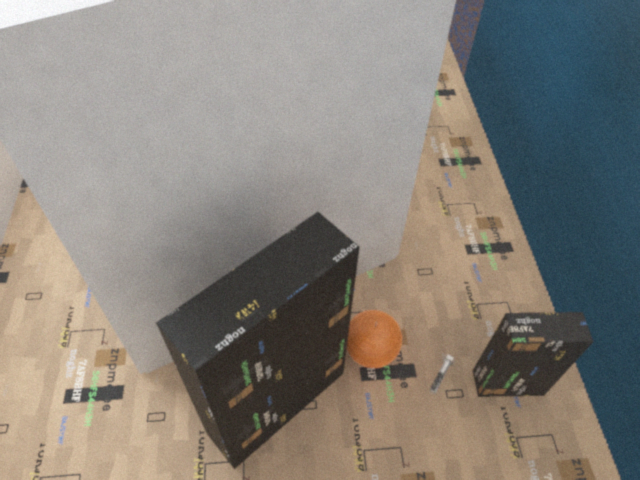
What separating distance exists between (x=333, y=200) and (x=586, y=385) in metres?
0.849

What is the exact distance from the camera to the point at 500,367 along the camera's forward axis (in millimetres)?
666

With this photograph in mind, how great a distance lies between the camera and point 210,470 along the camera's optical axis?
0.680 metres

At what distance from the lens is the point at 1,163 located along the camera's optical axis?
89.7cm

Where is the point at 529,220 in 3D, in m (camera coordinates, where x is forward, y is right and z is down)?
(1.425, 0.545, -0.051)

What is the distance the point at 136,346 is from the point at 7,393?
20.3cm

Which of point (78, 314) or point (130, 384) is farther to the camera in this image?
point (78, 314)

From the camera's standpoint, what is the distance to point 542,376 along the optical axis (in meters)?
0.691

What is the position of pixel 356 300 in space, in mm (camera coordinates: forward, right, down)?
(831, 55, 92)

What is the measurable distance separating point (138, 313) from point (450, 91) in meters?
0.796

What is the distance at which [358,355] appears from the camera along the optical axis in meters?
0.726

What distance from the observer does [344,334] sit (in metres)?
0.654

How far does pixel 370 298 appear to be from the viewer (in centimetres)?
83.3

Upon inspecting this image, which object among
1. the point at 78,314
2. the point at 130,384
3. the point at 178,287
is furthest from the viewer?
the point at 78,314

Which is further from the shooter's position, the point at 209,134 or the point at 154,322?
the point at 154,322

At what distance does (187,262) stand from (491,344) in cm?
38.5

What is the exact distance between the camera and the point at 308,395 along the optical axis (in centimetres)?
70.6
